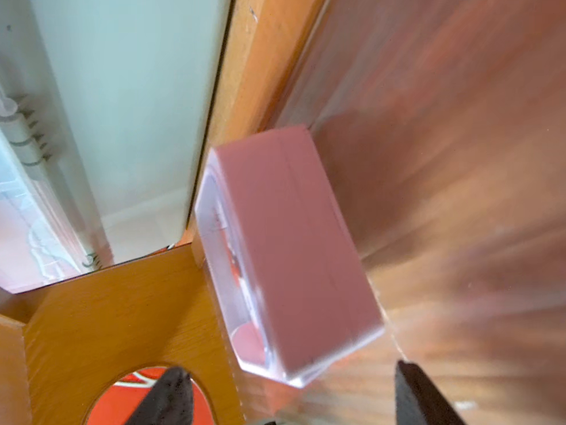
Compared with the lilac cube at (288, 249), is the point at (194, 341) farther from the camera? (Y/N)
Y
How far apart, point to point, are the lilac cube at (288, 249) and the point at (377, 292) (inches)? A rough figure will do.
2 in
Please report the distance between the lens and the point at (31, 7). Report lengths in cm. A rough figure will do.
13 cm
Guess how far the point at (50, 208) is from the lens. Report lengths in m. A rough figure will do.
0.25 m
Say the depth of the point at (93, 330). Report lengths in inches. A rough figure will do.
12 in
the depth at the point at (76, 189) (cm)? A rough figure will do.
25 cm
